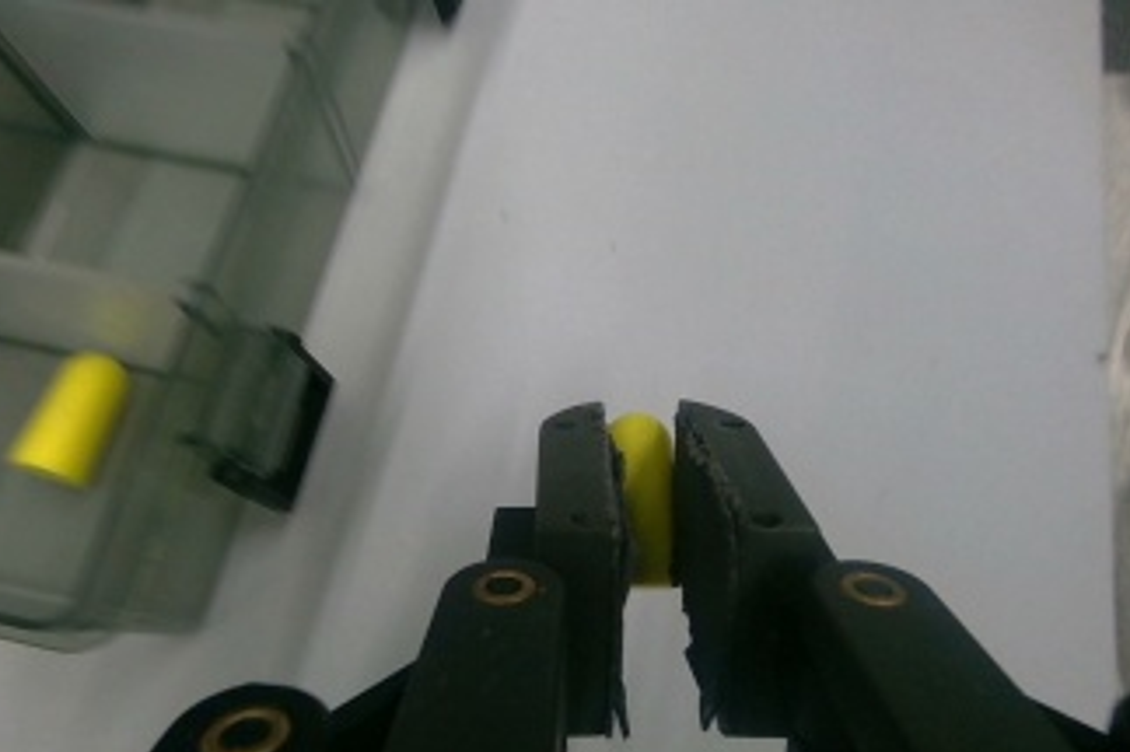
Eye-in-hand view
how big is the yellow plug seen at x=75, y=421 lengthwise
Use metres.

about 0.025 m

